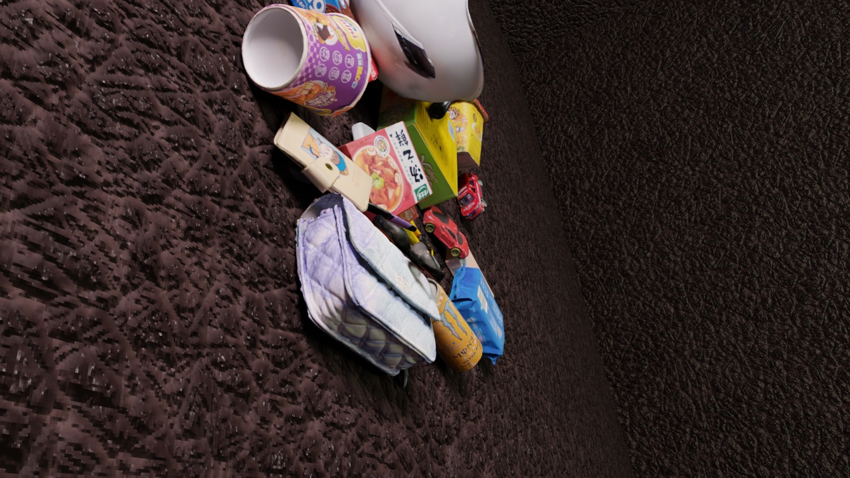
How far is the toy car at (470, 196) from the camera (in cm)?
122.5
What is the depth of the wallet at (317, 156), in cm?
63.7
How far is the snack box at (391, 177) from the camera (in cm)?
75.9
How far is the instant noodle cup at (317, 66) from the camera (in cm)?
63.2
